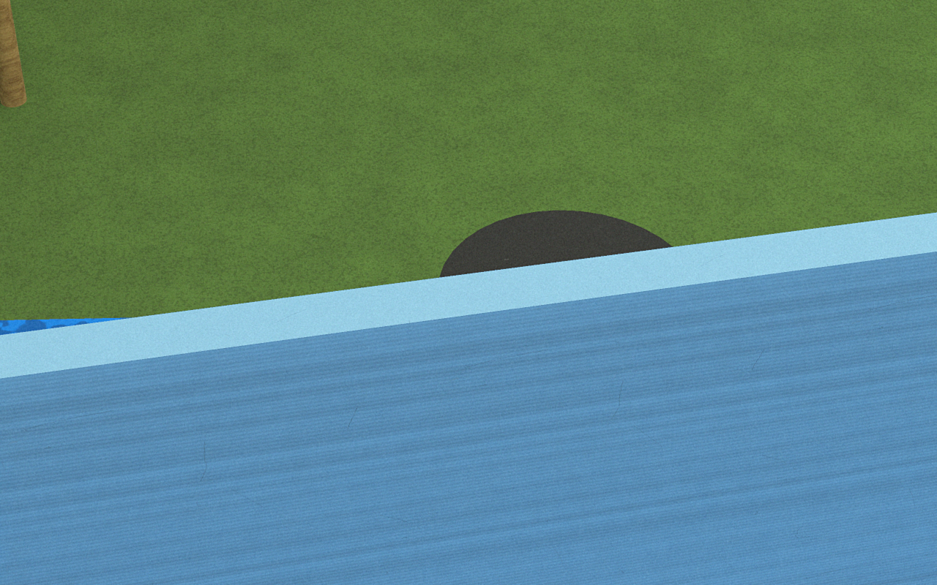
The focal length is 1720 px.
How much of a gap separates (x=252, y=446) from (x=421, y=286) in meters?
0.030

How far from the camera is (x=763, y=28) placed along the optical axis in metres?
2.028

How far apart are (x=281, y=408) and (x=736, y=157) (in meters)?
1.649

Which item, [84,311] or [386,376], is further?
[84,311]

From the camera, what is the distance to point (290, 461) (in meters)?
0.224

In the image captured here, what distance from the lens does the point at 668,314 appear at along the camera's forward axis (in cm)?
22.2

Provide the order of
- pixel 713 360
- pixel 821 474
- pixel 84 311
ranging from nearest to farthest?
pixel 713 360
pixel 821 474
pixel 84 311

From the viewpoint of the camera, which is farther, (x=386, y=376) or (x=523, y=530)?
(x=523, y=530)

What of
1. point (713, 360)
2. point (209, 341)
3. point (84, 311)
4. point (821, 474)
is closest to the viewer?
point (209, 341)

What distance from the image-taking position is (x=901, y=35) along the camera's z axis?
2.024 meters

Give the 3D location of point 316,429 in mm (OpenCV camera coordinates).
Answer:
(-20, 18, 221)

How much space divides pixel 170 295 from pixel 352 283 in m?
0.173

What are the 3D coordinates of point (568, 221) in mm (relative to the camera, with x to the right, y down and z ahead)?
(18, -13, 311)

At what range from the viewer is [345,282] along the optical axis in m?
1.658

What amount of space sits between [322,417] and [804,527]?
0.267 ft

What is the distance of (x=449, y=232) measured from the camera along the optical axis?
1.720m

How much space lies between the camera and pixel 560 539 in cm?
24.7

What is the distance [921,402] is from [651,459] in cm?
4.0

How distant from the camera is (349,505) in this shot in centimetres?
23.2

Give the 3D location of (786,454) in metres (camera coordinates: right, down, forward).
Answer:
(0.046, 0.023, 0.246)

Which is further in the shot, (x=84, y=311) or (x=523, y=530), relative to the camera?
(x=84, y=311)

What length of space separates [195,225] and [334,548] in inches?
59.33

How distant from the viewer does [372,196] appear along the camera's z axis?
5.782ft
